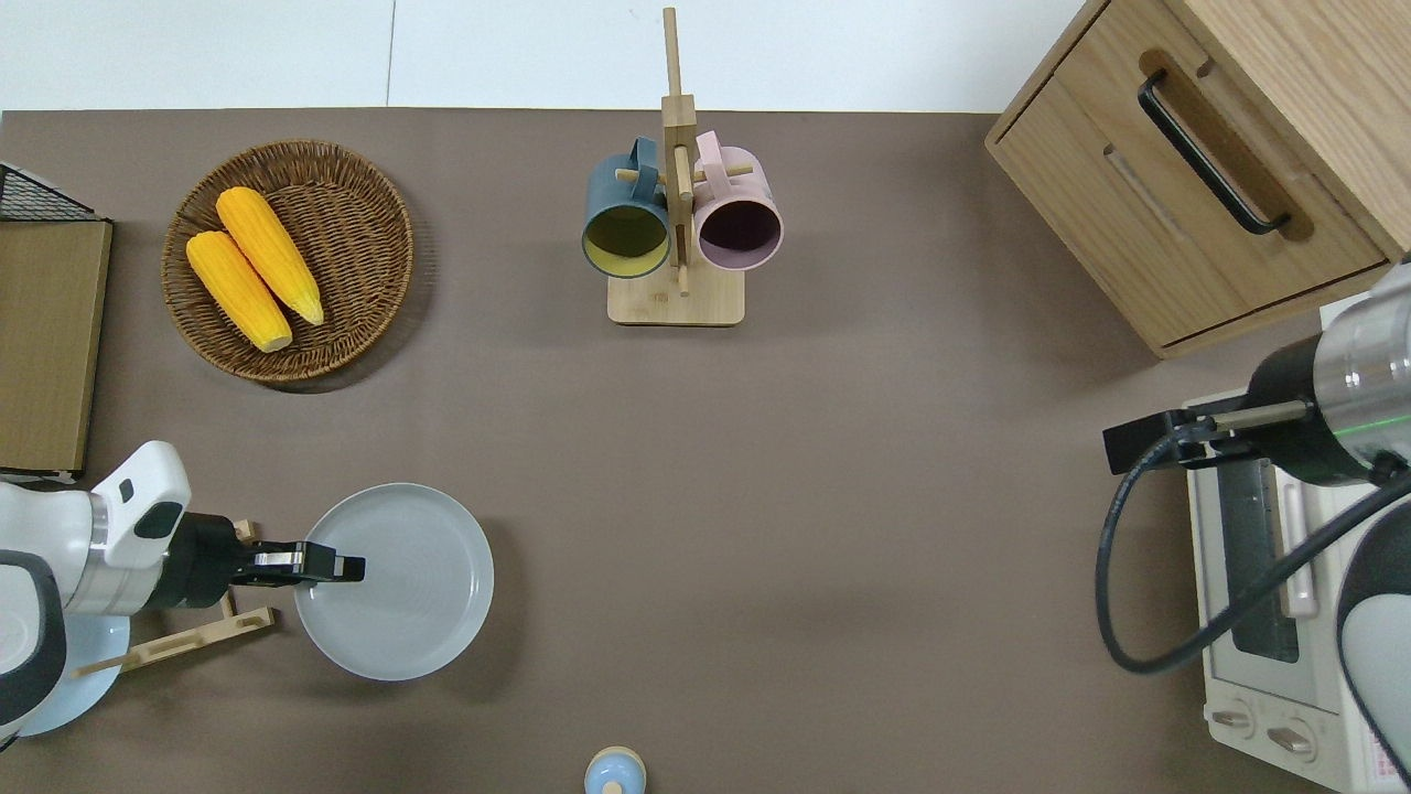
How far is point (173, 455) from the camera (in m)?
0.58
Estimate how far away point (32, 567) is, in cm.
48.7
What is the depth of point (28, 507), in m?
0.52
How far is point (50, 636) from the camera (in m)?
0.47
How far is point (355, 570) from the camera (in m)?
0.72
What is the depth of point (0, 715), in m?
0.45
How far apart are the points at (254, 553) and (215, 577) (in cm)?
3.2
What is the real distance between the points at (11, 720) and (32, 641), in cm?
4.7
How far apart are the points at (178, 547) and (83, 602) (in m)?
0.07
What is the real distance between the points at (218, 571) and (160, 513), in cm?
7.8
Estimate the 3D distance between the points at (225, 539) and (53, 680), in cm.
15.4
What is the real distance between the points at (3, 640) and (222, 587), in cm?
15.9
